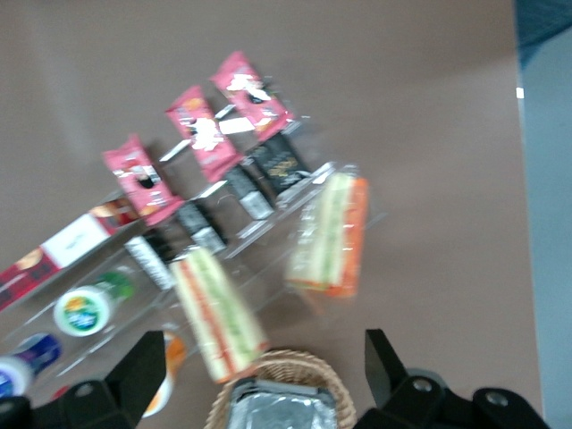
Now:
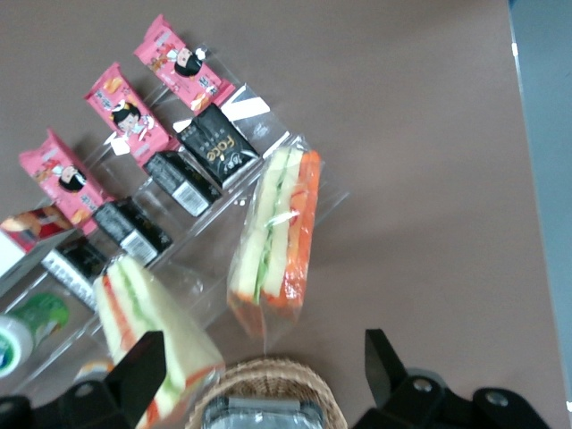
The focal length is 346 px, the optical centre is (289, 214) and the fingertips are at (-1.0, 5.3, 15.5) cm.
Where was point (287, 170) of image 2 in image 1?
[341, 191]
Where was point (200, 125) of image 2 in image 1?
[269, 147]
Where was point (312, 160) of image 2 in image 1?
[361, 185]
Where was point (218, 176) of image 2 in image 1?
[276, 188]
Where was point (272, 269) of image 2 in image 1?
[334, 266]
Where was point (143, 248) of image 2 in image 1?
[213, 241]
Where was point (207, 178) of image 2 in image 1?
[268, 189]
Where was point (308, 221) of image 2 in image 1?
[360, 232]
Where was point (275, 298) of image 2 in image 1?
[337, 288]
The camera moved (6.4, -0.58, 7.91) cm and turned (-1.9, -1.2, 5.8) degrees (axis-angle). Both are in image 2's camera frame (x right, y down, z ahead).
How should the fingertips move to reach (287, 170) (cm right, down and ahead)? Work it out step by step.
In image 1: (341, 191)
Lens distortion: small
With the camera's turn undone = (341, 191) rotated by (1.9, 1.2, -5.8) degrees = (345, 174)
Shift in x = 345 - 287 = 58 px
Pixels from centre = 345 - 289 = 56 px
Depth = (focal length · move right - pixels from centre · move ahead) / shift = (346 · 6.4 - 56 · 7.91) / 58 = (2214.4 - 442.96) / 58 = 1771.44 / 58 = 30.5 cm
Right of the camera = (x - centre x) · depth / focal length = (287 - 289) · 30.5 / 346 = -0.2 cm
Down from the camera = (y - centre y) · depth / focal length = (170 - 214) · 30.5 / 346 = -3.9 cm
Offset = (right, down, depth) - fingertips = (-0.2, -3.9, 30.5) - (-1.0, 5.3, 15.5) = (0.8, -9.2, 15.0) cm
Between the fingers? no
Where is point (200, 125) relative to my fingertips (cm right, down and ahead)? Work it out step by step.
In image 1: (269, 147)
Lens distortion: small
With the camera's turn undone = (269, 147) rotated by (1.9, 1.2, -5.8) degrees = (269, 137)
Shift in x = 269 - 200 = 69 px
Pixels from centre = 269 - 289 = -20 px
Depth = (focal length · move right - pixels from centre · move ahead) / shift = (346 · 6.4 - (-20) · 7.91) / 69 = (2214.4 - (-158.2)) / 69 = 2372.6 / 69 = 34.4 cm
Right of the camera = (x - centre x) · depth / focal length = (200 - 289) · 34.4 / 346 = -8.8 cm
Down from the camera = (y - centre y) · depth / focal length = (125 - 214) · 34.4 / 346 = -8.8 cm
Offset = (right, down, depth) - fingertips = (-8.8, -8.8, 34.4) - (-1.0, 5.3, 15.5) = (-7.8, -14.1, 18.9) cm
Between the fingers? no
